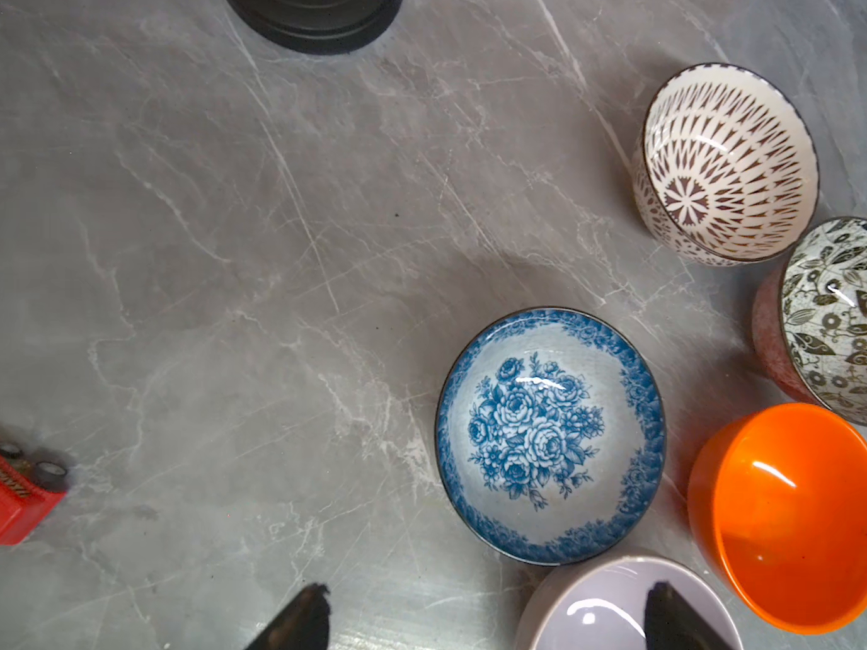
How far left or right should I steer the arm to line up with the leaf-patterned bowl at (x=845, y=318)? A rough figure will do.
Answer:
right: 25cm
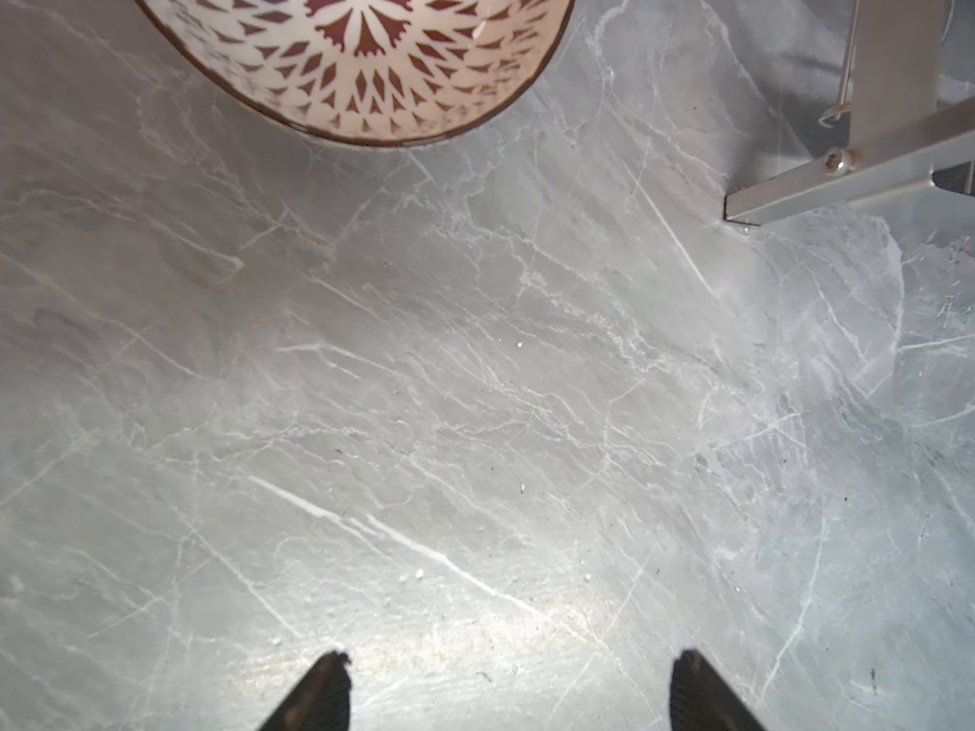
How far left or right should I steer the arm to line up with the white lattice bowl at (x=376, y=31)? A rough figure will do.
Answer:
left: 4cm
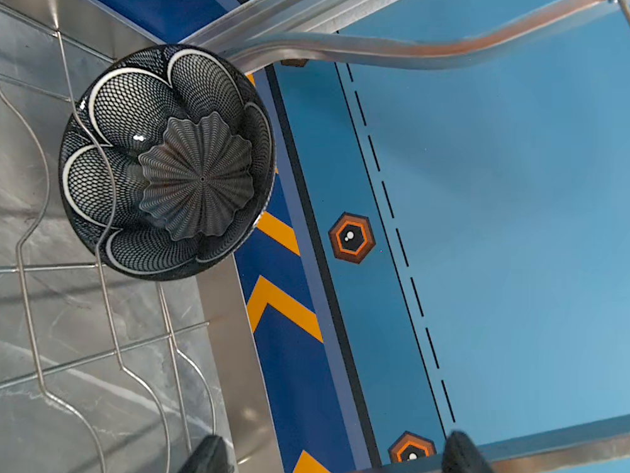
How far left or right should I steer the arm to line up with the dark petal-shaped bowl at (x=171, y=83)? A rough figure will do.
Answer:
left: 10cm
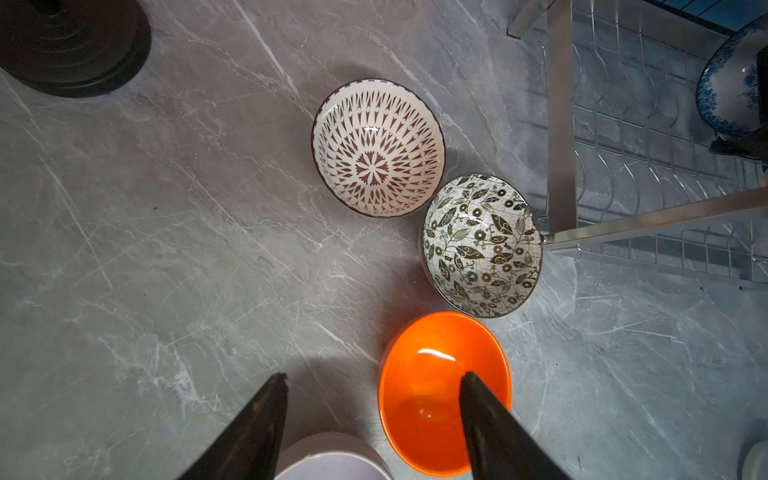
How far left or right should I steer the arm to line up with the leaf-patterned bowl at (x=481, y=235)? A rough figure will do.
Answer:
right: 11cm
